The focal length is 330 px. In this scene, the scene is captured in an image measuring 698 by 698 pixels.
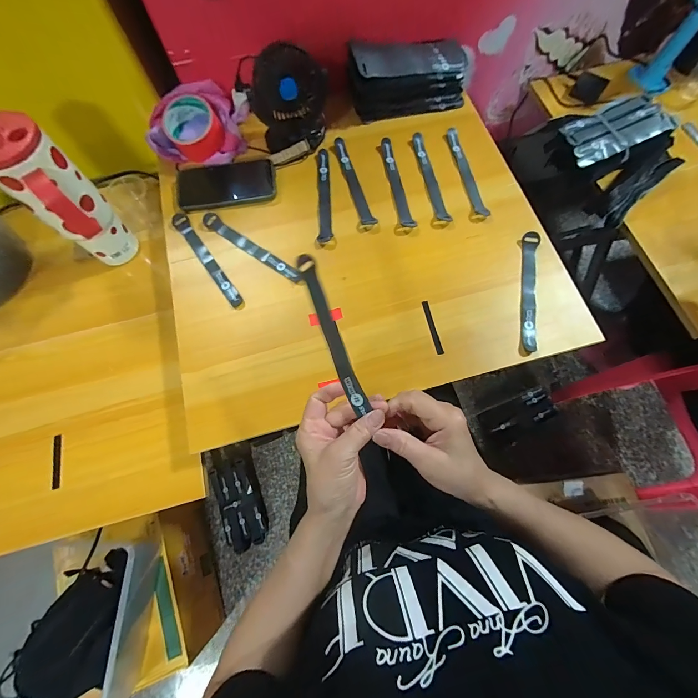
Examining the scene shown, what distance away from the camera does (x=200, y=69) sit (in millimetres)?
575

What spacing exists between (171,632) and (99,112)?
1014 millimetres

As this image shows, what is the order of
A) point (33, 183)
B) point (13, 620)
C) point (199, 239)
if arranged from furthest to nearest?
point (13, 620)
point (199, 239)
point (33, 183)

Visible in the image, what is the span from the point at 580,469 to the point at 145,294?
116.8cm

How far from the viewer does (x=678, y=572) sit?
0.867 m

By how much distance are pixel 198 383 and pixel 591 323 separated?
0.567m

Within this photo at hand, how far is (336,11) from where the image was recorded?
0.583m

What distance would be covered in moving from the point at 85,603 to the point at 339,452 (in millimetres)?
599

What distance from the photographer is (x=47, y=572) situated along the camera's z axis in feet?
2.308

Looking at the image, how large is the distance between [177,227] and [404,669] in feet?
2.023

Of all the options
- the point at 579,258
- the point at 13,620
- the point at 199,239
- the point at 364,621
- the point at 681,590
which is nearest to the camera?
the point at 364,621

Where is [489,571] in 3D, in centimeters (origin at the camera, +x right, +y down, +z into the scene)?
(11.6, 18.4, 27.3)

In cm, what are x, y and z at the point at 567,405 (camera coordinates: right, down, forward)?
(66.2, 17.1, 100.0)

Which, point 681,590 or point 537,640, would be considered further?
point 681,590

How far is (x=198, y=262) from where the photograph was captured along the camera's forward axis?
52.6 centimetres

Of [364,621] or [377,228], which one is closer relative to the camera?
[364,621]

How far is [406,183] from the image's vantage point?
57.0 cm

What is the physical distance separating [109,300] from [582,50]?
1.061 m

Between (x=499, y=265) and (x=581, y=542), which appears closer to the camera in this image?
(x=581, y=542)

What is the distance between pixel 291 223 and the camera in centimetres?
54.7

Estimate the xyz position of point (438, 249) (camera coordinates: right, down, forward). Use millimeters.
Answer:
(143, -158, 527)

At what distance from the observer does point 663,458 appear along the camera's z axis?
0.976 meters

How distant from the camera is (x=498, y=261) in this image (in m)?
0.516
